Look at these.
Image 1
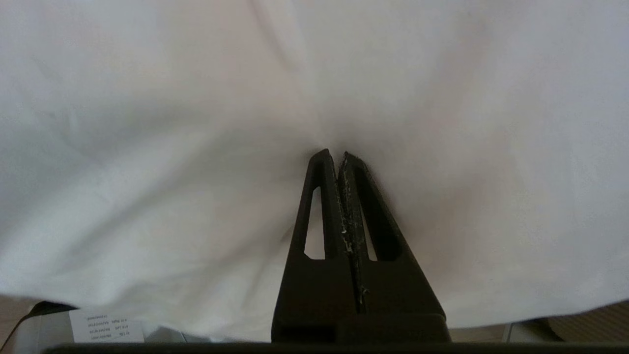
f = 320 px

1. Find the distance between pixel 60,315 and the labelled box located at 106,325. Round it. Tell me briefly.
Best guess: 7 centimeters.
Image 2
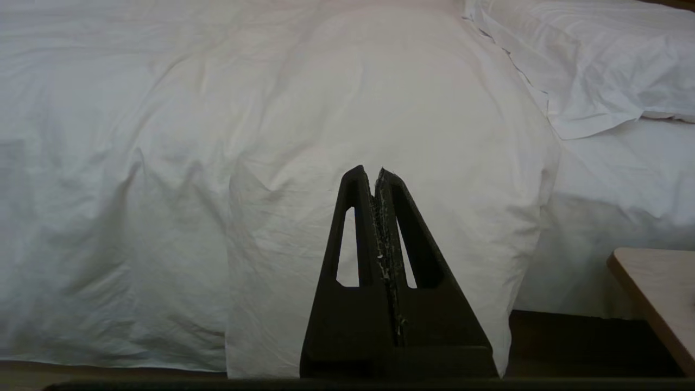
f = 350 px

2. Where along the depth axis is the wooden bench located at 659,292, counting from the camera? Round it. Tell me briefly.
Depth: 38 centimeters.
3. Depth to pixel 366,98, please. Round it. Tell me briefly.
Somewhere near 46 centimeters.
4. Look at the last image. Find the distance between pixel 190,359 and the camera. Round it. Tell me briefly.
About 56 centimeters from the camera.
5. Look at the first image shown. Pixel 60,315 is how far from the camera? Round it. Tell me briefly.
49 centimeters.
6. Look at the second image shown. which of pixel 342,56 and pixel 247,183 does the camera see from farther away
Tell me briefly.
Pixel 342,56 is more distant.
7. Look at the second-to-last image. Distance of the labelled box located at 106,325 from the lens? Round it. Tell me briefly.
Around 48 centimeters.
